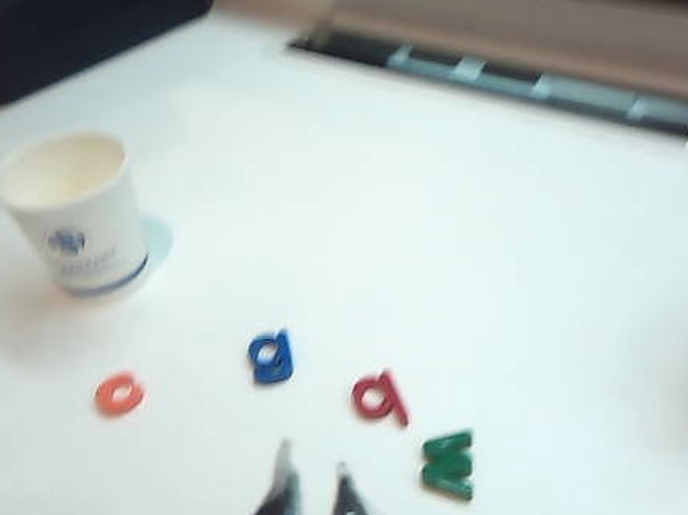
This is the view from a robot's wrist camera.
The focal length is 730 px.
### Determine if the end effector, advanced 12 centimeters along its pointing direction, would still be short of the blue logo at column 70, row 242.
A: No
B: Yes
B: Yes

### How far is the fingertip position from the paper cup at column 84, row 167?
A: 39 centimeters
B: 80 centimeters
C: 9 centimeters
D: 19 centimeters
A: 39 centimeters

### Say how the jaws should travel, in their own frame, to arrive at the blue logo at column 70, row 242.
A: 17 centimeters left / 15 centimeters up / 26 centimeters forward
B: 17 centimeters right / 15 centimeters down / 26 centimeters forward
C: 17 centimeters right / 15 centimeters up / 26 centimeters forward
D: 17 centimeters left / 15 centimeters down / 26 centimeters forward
D: 17 centimeters left / 15 centimeters down / 26 centimeters forward

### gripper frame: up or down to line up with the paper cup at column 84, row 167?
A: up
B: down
B: down

